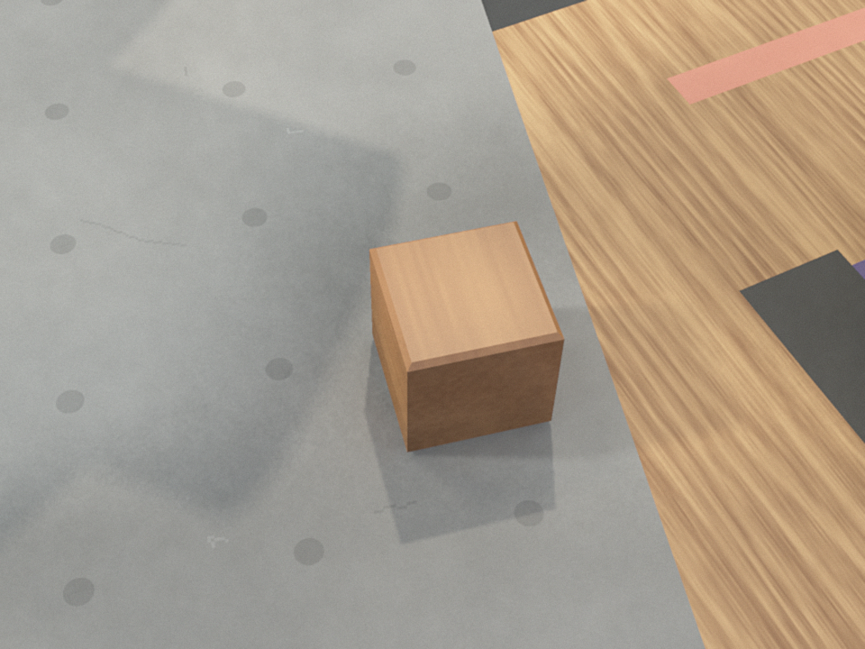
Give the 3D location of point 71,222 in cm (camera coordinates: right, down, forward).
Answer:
(-9.4, -2.7, 34.3)

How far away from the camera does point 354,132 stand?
14.33 inches

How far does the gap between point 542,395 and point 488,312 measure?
0.026 metres

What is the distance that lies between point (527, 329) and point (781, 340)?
79mm

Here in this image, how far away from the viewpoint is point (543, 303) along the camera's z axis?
0.934ft

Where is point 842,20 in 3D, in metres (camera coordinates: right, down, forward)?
(0.124, -0.092, 0.396)

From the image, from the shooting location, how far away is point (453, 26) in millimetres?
391

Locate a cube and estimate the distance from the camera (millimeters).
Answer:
(464, 334), 279 millimeters

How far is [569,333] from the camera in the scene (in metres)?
0.323

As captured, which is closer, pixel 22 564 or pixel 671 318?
pixel 22 564

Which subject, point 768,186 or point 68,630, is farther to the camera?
point 768,186

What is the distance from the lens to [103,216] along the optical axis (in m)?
0.344

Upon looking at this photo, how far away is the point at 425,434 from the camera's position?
0.296 metres

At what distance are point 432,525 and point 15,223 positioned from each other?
140 mm

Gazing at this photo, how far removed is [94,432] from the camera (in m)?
0.304

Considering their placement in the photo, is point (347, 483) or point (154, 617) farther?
point (347, 483)

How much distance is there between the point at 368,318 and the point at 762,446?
3.91 inches

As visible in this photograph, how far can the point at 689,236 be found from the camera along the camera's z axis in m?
0.343
